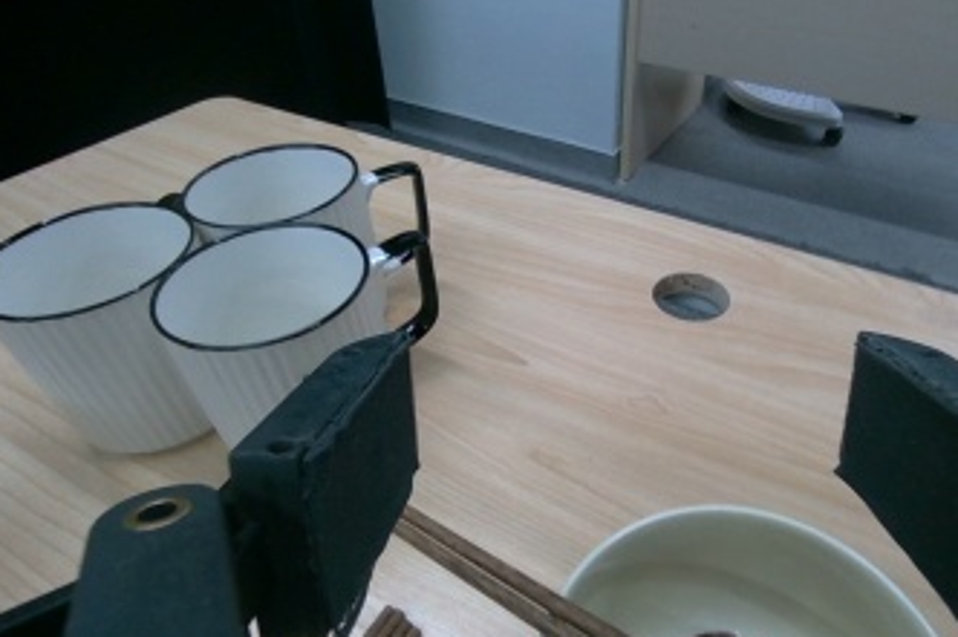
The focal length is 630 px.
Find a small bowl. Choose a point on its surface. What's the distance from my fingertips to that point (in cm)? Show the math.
Where the fingertips would meet: pixel (624, 364), depth: about 11.2 cm
Small bowl: pixel (731, 569), depth: about 22.0 cm
Ahead = object depth - fingertip depth = 22.0 - 11.2 = 10.8 cm
Right of the fingertips: about 4.6 cm
Down from the fingertips: about 7.9 cm
Distance = sqrt(ahead^2 + right^2 + down^2) = sqrt(10.8^2 + 4.6^2 + 7.9^2) = 14.1 cm
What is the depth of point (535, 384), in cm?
34.8
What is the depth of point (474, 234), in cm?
45.8
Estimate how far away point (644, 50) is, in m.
1.478
